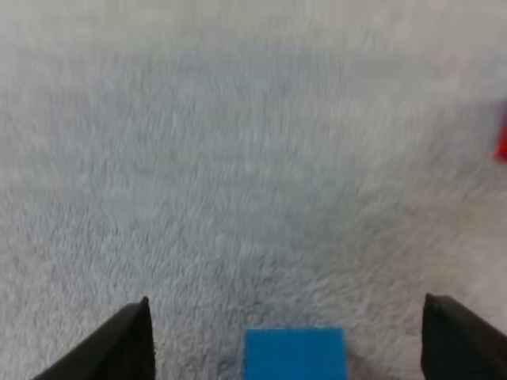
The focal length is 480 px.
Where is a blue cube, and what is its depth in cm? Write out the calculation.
Position in the image: (295, 353)
Edge pixels: (245, 354), (345, 354)
Span in pixels = 345 − 245 = 100 px
True span ≈ 3.8 cm
Distance from the camera = focal length × true span / span in pixels = 480 × 3.8 / 100 = 18.2 cm
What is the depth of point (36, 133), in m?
0.291
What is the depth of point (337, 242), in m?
0.242
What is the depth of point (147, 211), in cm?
26.2
